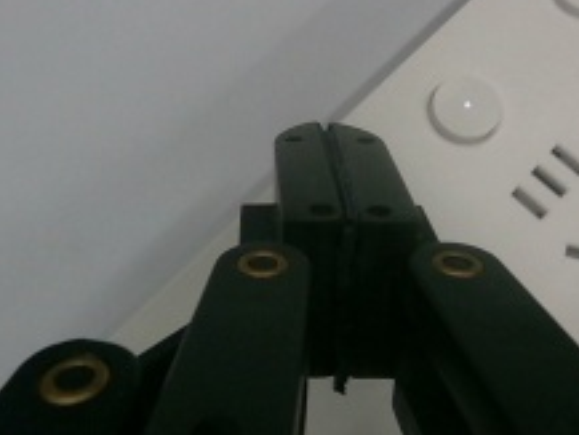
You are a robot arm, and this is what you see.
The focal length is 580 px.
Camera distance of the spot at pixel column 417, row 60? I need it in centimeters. 12.5 cm
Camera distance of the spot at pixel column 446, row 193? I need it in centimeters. 11.7 cm
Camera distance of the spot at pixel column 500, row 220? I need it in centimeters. 11.5 cm
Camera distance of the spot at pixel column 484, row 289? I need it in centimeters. 7.2 cm
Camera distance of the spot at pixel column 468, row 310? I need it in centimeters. 6.8 cm
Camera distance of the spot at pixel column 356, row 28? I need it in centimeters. 16.3 cm
